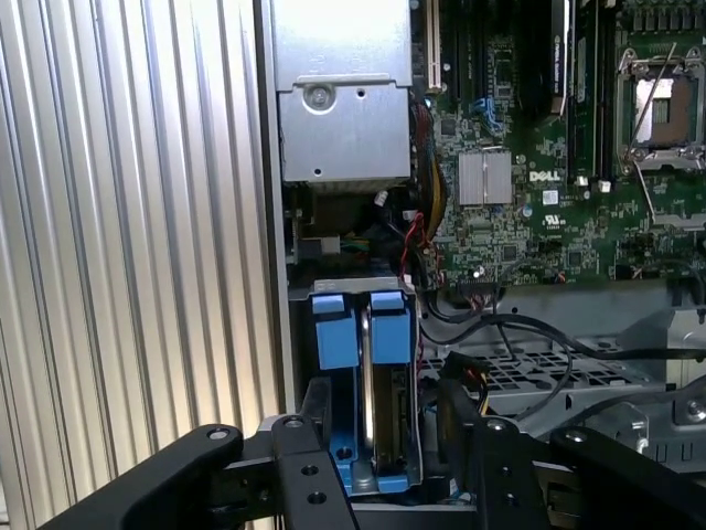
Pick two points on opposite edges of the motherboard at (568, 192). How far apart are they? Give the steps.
Physical span: about 19.9 cm
Edges: (565, 33), (570, 282)
Apparent span = sqrt((570 - 565)^2 + (282 - 33)^2) = 249 px
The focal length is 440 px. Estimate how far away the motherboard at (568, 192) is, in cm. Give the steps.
Distance = focal length * physical span / apparent span = 440 * 19.9 / 249 = 35.2 cm
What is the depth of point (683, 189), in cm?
37.7
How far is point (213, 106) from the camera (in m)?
0.365
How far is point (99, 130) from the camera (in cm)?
36.2
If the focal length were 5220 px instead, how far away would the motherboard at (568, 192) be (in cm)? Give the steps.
Distance = focal length * physical span / apparent span = 5220 * 19.9 / 249 = 417.2 cm
